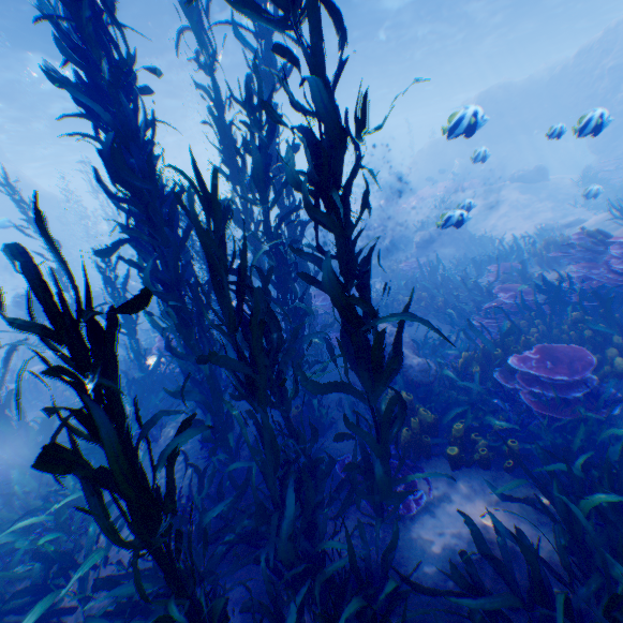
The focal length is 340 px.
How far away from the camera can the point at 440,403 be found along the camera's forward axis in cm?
639

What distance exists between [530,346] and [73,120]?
34090 mm

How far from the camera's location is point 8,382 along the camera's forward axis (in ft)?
33.3

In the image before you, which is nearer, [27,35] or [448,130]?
[448,130]

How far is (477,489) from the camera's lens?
15.0 ft

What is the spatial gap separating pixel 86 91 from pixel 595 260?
10294 mm

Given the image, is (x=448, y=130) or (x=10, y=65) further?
(x=10, y=65)

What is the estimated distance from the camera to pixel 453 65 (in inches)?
1264

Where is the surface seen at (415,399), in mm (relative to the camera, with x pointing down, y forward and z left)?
(1586, 6269, -1898)

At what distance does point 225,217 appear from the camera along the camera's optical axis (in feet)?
9.38

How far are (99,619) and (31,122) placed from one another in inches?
1313

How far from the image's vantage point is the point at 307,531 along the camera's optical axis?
3911mm

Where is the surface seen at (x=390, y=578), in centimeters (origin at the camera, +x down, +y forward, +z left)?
(225, 298, -68)

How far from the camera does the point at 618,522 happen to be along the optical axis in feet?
10.4

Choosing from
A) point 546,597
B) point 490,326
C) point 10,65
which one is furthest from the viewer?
point 10,65

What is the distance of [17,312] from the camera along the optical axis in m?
14.1

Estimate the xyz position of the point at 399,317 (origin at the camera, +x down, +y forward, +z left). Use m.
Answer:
(0.05, 2.71, -0.70)

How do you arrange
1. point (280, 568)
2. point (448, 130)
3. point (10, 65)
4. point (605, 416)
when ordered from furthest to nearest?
1. point (10, 65)
2. point (448, 130)
3. point (605, 416)
4. point (280, 568)

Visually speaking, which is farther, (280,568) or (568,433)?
(568,433)

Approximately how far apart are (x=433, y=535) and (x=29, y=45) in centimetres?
2338

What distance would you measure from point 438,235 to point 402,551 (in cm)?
1539

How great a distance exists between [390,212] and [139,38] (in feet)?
62.0

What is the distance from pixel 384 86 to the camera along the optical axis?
3463 centimetres
